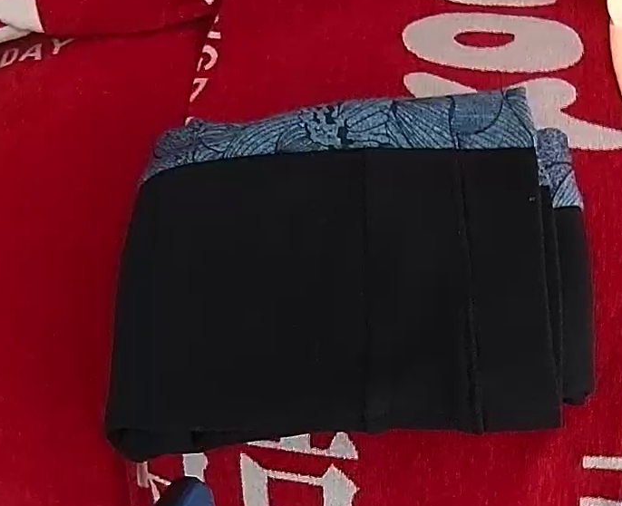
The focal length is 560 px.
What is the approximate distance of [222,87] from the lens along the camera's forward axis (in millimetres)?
438

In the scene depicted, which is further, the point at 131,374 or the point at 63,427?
the point at 63,427

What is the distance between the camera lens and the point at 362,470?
0.313m

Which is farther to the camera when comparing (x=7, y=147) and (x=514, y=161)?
(x=7, y=147)

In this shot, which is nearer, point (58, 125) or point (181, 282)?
point (181, 282)

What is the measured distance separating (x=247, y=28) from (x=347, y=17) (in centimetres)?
8.6

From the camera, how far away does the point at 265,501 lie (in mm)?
327

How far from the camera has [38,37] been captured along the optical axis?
543mm

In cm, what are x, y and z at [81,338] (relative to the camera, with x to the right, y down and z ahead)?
(-18.3, 6.1, 41.1)

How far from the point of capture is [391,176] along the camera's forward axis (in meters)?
0.277

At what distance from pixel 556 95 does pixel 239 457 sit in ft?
1.082

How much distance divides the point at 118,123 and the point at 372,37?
0.746ft

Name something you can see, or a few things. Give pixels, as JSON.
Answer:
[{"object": "folded pants", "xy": [350, 275]}]

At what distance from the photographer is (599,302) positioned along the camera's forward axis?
30.7cm

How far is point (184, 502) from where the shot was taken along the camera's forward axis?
108 mm

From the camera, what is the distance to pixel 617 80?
355 millimetres

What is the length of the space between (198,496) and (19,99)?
0.552 m

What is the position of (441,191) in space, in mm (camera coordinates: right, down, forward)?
(64, -31, 271)
